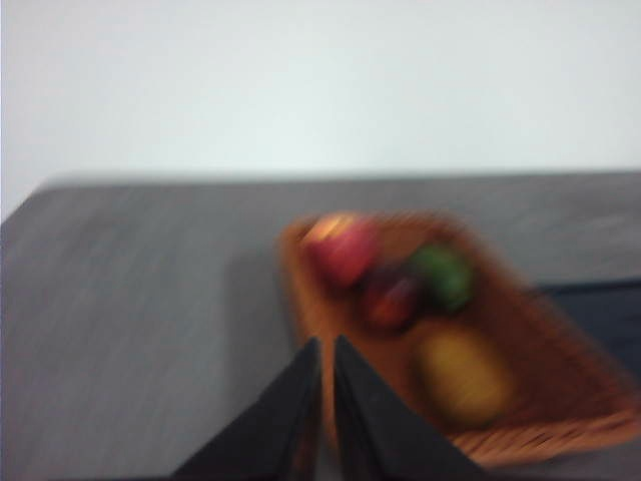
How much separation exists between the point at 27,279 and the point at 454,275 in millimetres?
424

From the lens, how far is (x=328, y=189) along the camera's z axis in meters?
0.721

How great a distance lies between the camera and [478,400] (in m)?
0.297

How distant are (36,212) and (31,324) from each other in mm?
247

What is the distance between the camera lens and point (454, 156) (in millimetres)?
809

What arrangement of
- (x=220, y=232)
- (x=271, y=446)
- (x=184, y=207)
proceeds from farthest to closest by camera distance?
(x=184, y=207) → (x=220, y=232) → (x=271, y=446)

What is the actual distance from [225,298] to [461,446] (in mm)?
277

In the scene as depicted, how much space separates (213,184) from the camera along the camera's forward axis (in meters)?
0.711

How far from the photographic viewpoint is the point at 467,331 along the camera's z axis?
1.357 feet

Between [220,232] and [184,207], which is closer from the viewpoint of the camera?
[220,232]

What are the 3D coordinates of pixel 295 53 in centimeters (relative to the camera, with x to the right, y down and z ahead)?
(-4.7, -27.7, 67.4)

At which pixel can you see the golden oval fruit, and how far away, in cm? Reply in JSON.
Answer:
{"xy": [464, 376], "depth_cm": 30.5}

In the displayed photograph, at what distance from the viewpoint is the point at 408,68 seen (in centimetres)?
71.3

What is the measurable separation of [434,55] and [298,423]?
725 mm

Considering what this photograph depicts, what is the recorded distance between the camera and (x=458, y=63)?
0.724m

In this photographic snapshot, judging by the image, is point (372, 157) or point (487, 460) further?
point (372, 157)

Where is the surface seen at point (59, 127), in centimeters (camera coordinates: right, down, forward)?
(-38.9, -16.5, 66.3)

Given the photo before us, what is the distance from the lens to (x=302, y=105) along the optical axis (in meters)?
0.711
